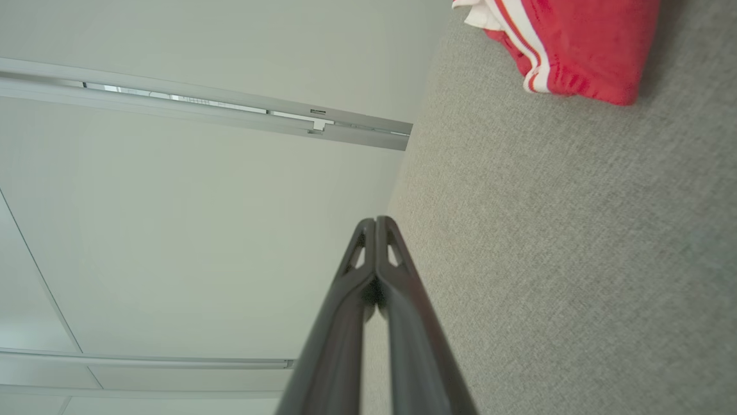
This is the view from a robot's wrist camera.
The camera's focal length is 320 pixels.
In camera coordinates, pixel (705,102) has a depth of 10.9 cm.
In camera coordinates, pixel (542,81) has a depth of 15.8 cm.
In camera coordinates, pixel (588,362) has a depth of 14.6 cm.
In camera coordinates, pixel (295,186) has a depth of 82.6 cm.
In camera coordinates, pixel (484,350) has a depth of 21.4 cm.
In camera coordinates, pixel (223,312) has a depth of 103.4 cm.
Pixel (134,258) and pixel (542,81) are 104.9 cm apart.
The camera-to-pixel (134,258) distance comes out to 86.8 cm.
